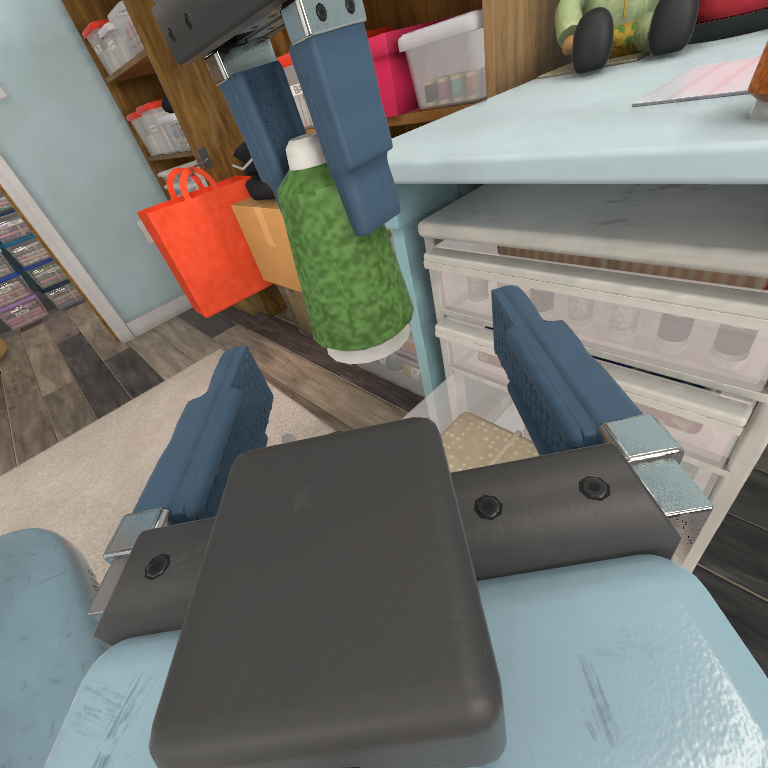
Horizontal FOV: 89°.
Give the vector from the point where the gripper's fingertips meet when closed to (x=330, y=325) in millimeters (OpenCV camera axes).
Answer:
(-26, -18, 60)

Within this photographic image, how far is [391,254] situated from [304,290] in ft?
0.170

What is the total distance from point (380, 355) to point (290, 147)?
0.113m

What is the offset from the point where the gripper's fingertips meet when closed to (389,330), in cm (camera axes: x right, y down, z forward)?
(0.7, -1.5, 6.4)

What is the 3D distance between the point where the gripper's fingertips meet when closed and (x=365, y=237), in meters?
0.069

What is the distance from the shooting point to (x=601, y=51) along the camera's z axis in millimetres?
527

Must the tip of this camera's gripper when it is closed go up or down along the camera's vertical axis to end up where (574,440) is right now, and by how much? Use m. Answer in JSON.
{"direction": "down", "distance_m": 0.028}

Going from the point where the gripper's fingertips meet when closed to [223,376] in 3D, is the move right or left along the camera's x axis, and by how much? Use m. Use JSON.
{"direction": "left", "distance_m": 0.052}

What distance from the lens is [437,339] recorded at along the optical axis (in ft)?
2.079

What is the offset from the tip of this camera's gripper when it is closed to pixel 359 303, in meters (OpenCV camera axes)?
(-0.009, -0.028, 0.050)

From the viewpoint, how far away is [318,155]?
179mm

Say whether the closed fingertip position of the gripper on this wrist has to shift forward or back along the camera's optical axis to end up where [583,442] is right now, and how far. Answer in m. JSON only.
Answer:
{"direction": "back", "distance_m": 0.070}

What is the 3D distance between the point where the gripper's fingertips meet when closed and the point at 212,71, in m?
0.151

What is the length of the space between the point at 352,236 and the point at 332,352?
0.246 ft

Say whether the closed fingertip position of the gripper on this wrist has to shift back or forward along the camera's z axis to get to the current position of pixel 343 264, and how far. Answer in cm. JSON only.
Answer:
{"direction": "forward", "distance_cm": 3.9}

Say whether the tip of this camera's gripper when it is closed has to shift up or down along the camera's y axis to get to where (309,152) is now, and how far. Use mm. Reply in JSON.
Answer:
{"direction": "up", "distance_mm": 90}

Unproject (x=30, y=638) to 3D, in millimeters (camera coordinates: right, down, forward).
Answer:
(-318, 229, 352)

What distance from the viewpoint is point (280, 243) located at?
1.330 metres

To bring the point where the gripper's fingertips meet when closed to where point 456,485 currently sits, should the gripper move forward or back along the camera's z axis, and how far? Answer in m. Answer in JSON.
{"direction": "back", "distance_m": 0.086}

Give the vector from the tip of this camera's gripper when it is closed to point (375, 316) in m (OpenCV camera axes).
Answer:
(-0.001, -0.022, 0.056)
